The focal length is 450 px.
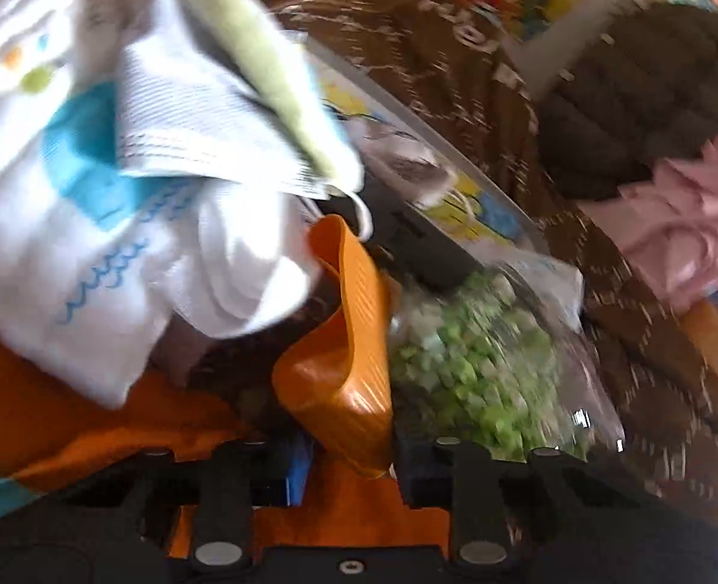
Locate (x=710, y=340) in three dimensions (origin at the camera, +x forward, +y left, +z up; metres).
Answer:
(0.457, -0.462, -0.056)

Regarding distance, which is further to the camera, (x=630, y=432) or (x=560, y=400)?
(x=630, y=432)

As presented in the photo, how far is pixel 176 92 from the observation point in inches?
4.34

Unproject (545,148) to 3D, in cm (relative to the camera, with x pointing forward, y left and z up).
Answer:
(81.2, -36.9, 28.9)

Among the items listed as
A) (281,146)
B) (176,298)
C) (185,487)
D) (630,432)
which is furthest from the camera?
(630,432)

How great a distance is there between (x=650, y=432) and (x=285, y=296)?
352 mm

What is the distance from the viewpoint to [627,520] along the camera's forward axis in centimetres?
6.0

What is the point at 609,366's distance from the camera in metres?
0.372

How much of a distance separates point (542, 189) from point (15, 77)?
623mm

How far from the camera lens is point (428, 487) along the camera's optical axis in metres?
0.093

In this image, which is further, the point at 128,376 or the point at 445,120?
the point at 445,120

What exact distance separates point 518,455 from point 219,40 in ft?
0.674

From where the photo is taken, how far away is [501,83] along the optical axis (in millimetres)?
635

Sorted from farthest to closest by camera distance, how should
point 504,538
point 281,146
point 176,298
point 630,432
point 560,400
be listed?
1. point 630,432
2. point 560,400
3. point 281,146
4. point 176,298
5. point 504,538

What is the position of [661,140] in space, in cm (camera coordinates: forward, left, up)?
(64.2, -53.8, 27.8)

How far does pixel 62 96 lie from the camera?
0.097 m

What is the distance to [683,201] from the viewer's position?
1.657 feet

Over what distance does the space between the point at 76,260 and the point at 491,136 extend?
598 millimetres

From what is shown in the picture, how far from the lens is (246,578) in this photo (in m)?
0.053

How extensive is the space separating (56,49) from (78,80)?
1.3cm

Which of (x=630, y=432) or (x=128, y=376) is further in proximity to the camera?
(x=630, y=432)

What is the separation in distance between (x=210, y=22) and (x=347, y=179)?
8.0cm

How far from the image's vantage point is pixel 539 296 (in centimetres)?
29.1
